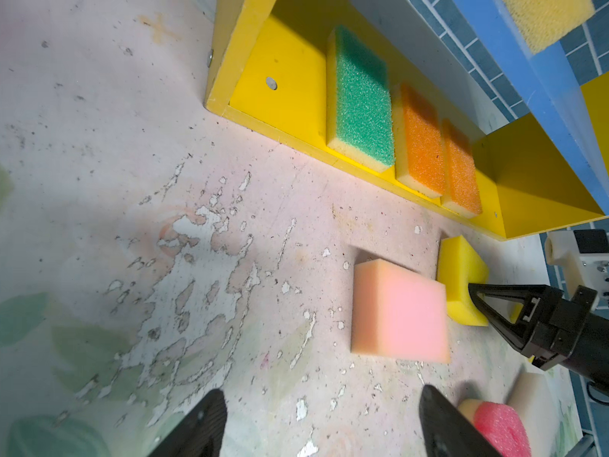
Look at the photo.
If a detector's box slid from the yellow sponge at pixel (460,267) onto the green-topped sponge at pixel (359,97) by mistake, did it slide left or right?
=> Left.
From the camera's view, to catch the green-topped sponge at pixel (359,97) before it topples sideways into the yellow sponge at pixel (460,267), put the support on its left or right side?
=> Right.
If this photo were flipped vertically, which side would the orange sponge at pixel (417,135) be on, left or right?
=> Right.
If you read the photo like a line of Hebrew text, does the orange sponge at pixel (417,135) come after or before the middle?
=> Before.
